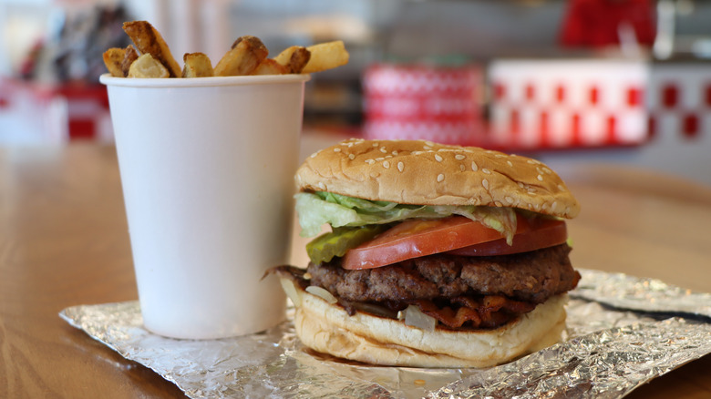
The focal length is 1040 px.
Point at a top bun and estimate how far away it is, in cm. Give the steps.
Location: (435, 177)
Edges: (303, 163), (577, 201)
Apparent size = sqrt((577 - 303)**2 + (201 - 163)**2) = 277 px
Actual size ~ 11.0 cm
Depth = focal length * actual size / apparent size = 1040 * 11.0 / 277 = 41.3 cm
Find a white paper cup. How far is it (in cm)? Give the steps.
Location: (208, 197)
Edges: (206, 78), (210, 337)
Apparent size = sqrt((210 - 206)**2 + (337 - 78)**2) = 259 px
Actual size ~ 10.7 cm
Depth = focal length * actual size / apparent size = 1040 * 10.7 / 259 = 43.0 cm
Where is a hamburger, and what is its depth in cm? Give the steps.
Location: (430, 254)
Edges: (274, 268), (570, 262)
Apparent size = sqrt((570 - 274)**2 + (268 - 262)**2) = 296 px
Actual size ~ 12.0 cm
Depth = focal length * actual size / apparent size = 1040 * 12.0 / 296 = 42.2 cm
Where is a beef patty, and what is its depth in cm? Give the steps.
Location: (454, 277)
Edges: (310, 282), (578, 273)
Apparent size = sqrt((578 - 310)**2 + (282 - 273)**2) = 268 px
Actual size ~ 10.9 cm
Depth = focal length * actual size / apparent size = 1040 * 10.9 / 268 = 42.3 cm
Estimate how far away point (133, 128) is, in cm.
42.6
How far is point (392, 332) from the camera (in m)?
0.420
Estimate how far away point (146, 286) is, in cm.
44.7
